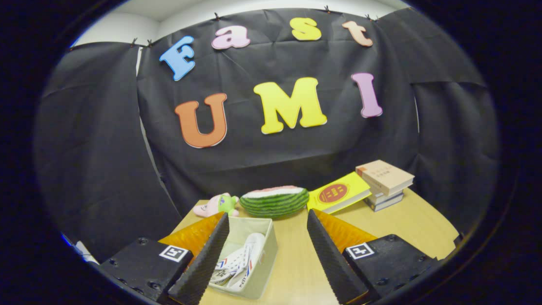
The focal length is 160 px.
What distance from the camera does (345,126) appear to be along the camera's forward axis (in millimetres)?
776

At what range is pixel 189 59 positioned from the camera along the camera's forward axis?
2.357 ft

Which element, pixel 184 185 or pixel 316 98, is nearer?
pixel 316 98

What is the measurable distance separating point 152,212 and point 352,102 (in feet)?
4.699

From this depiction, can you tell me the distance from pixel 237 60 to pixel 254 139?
53.4cm

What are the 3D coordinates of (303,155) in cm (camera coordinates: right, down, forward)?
(17.2, 1.6, 82.1)

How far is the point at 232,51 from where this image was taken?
706 millimetres

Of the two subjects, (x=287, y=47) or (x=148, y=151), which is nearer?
(x=287, y=47)

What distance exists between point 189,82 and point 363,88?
3.369 ft

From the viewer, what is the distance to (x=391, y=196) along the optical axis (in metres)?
0.474

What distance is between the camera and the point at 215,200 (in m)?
0.635

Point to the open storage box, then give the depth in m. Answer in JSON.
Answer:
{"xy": [260, 266], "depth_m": 0.275}

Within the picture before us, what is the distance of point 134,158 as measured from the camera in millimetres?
669

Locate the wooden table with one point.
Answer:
(290,271)

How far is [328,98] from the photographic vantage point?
755mm

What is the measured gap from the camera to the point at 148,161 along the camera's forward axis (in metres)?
0.794

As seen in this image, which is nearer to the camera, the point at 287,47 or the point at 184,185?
the point at 287,47

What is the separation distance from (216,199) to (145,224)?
596mm

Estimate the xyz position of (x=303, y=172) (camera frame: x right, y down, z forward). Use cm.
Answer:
(17.7, 12.6, 83.9)
